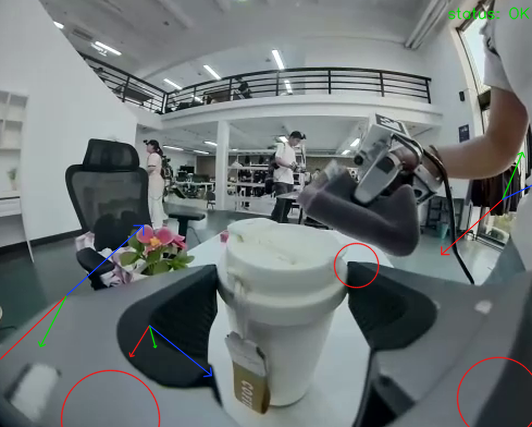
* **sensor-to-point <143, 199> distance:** 3.1 ft
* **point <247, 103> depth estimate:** 11.3 ft
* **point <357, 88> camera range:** 9.5 ft
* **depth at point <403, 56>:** 7.3 ft
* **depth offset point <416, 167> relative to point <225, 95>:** -12.4 ft
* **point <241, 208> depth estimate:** 16.1 ft
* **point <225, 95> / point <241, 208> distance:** 11.1 ft
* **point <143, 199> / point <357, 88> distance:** 15.2 ft
